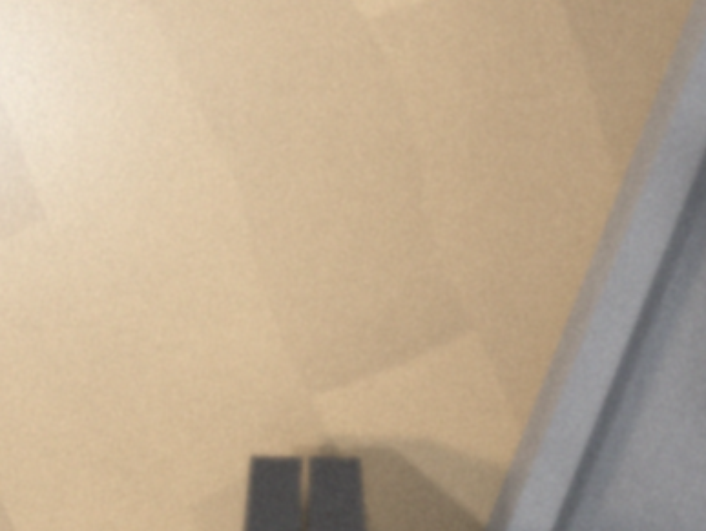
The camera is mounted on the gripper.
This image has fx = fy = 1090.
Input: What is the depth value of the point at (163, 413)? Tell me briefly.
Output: The point at (163, 413) sits 124 mm from the camera.
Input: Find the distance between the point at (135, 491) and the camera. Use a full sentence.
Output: The picture puts the point at (135, 491) at a depth of 125 mm.
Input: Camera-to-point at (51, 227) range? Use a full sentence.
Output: The point at (51, 227) lies at roughly 122 mm from the camera.
